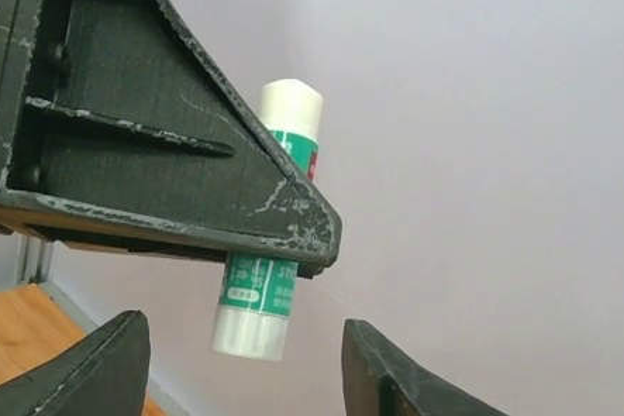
Q: In which direction and by how much should the end effector translate sideways to align with the glue stick seen at (258,278)?
A: 0.4 cm to the right
Q: Quick check: fingertips to the glue stick seen at (258,278), along the approach axis, how far?
A: 1.2 cm
